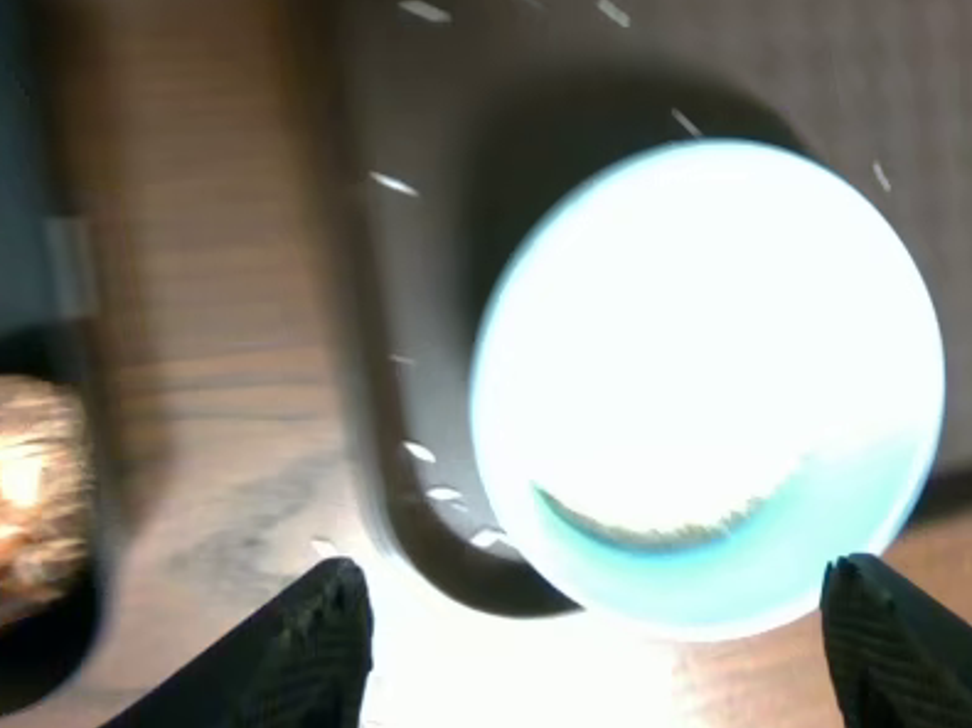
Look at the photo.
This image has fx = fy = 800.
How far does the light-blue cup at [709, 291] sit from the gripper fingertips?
About 13.3cm
